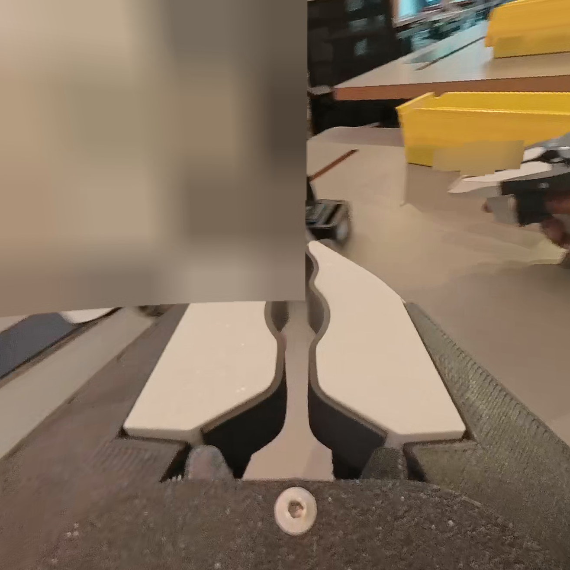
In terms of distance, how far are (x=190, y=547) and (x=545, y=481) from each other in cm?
5.6

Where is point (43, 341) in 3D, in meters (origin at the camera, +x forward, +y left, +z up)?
(0.441, 0.291, -0.066)

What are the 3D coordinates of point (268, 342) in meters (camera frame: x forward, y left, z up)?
(0.083, 0.004, -0.013)

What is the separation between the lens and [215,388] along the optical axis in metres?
0.072

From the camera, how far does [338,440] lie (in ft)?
0.238

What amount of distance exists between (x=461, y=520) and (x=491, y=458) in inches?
0.62

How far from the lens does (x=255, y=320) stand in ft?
0.294

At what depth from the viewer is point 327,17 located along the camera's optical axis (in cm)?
146.8

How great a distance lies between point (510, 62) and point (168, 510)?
100.0 cm

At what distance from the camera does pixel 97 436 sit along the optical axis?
6.5 centimetres

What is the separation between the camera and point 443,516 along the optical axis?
4.9 cm

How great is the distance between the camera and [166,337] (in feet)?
0.277

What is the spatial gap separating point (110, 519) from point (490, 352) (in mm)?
322

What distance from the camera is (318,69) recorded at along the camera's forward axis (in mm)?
1528

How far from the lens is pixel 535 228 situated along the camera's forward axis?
41.7cm

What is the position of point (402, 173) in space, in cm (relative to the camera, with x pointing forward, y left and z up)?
(61.6, -21.7, 20.5)
